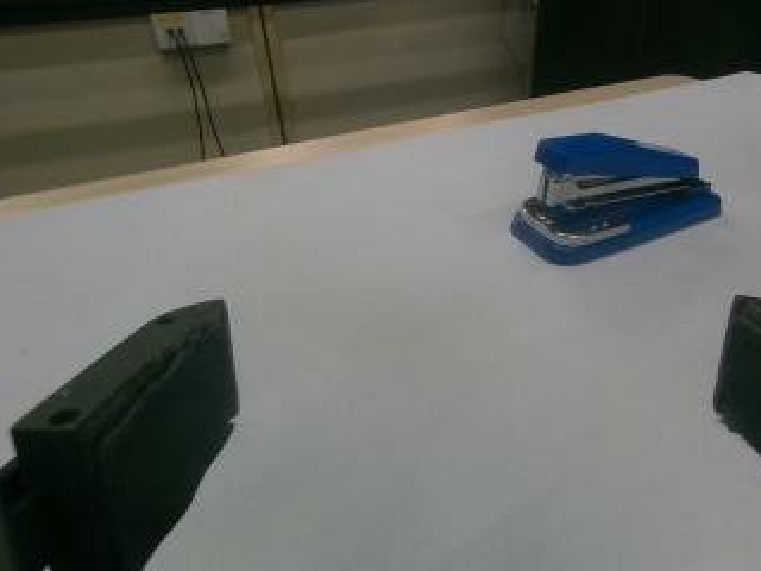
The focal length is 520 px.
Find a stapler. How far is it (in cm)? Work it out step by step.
Position in the image: (624, 193)
Endpoints: (515, 217), (693, 157)
Apparent span = √((693 − 515)² + (217 − 157)²) = 188 px
Real span ≈ 11.5 cm
Depth = focal length × real span ÷ apparent span = 520 × 11.5 ÷ 188 = 31.8 cm
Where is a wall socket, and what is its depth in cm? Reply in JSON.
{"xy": [203, 27], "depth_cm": 125.6}
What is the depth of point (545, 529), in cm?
16.5
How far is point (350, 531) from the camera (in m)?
0.166
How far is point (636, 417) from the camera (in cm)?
20.1
